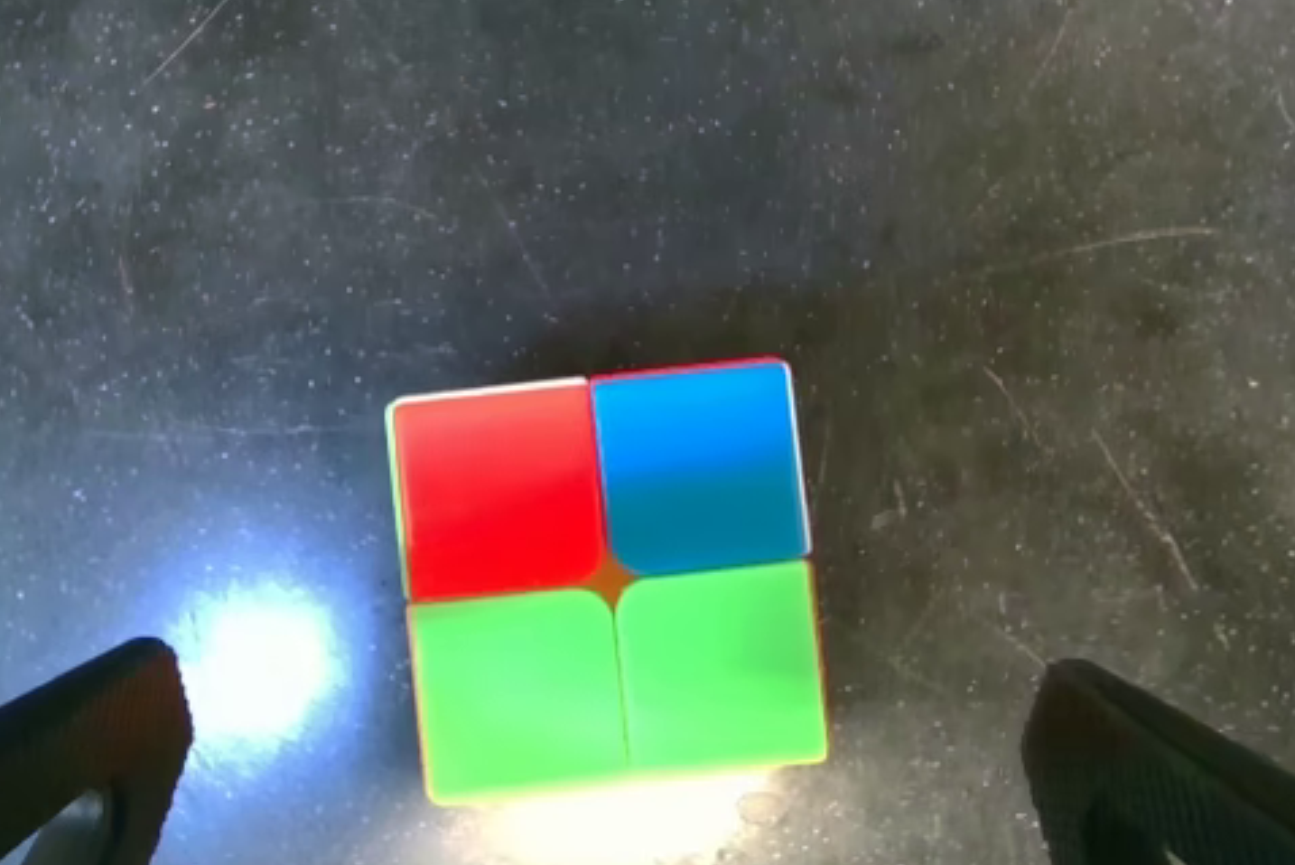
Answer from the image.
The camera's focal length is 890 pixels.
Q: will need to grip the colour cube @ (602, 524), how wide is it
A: Approximately 4.9 cm.
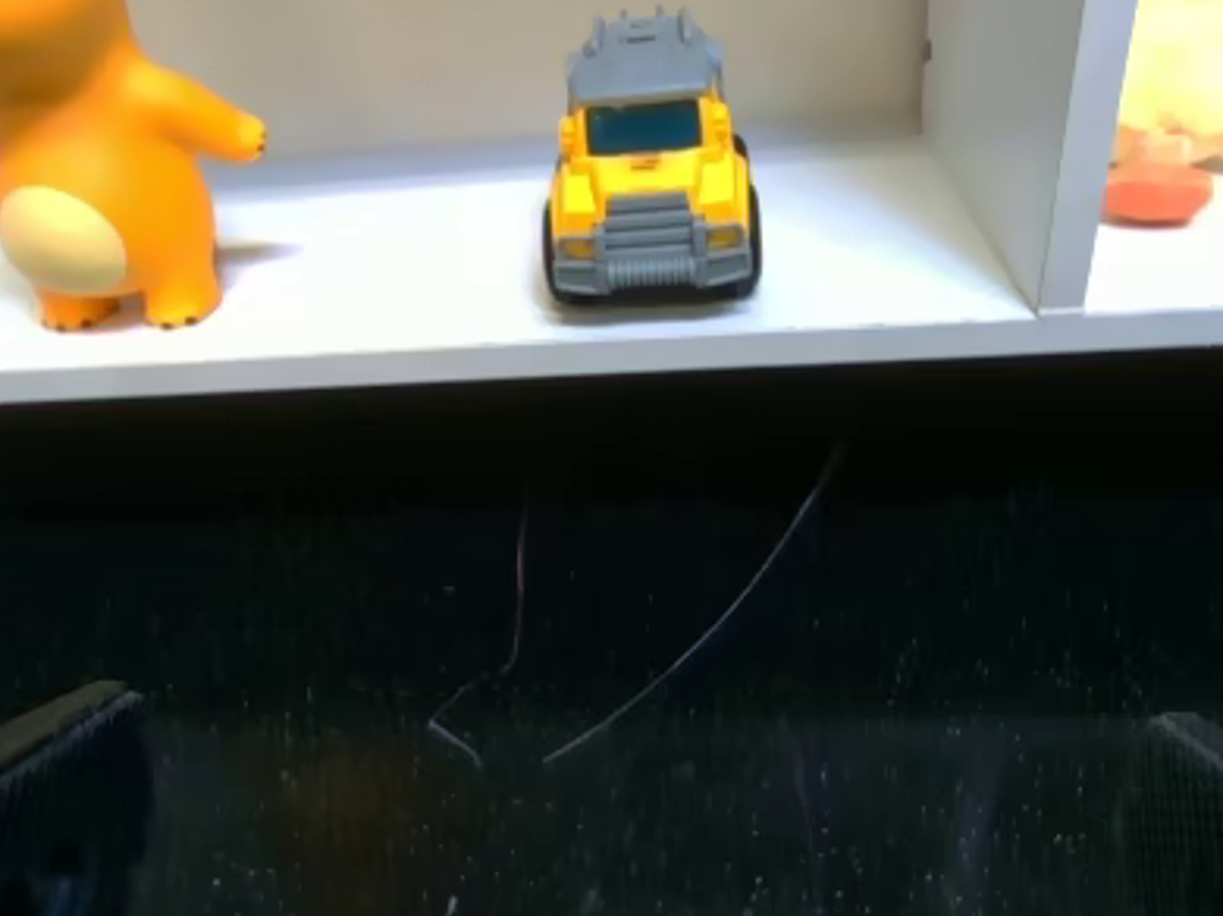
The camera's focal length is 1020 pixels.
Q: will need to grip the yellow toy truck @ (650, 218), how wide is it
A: Approximately 5.3 cm.
